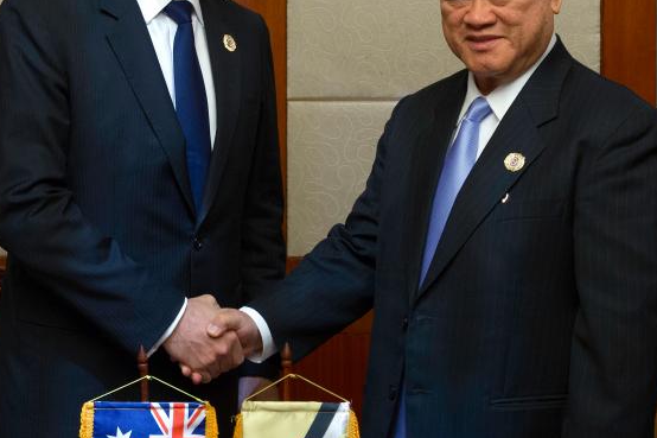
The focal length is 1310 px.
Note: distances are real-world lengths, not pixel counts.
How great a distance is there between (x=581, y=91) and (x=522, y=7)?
0.54ft

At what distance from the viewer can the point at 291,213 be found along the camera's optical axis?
3669 millimetres

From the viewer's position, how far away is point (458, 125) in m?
2.17

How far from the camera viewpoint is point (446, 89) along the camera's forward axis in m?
2.28

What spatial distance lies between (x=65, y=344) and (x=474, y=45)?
871 mm

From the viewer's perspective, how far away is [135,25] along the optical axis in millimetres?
2322

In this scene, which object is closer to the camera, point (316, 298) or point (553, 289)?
point (553, 289)

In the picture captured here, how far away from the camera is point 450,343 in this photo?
204 cm

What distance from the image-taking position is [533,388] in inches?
79.1

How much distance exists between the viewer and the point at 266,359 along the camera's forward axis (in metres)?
2.39

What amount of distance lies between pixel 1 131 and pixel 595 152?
1007 mm

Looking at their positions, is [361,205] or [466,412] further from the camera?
[361,205]

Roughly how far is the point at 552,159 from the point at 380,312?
1.32 feet

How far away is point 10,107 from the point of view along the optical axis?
226 cm

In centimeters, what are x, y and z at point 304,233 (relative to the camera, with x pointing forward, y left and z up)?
(369, 7, -4)

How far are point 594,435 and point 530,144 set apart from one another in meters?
0.45

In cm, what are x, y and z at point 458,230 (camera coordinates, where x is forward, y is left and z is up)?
(203, -20, -2)

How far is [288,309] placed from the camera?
7.78ft

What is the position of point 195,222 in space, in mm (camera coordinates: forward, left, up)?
(2327, 238, -6)

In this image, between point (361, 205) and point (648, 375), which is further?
point (361, 205)

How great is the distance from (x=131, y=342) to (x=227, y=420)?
1.01ft
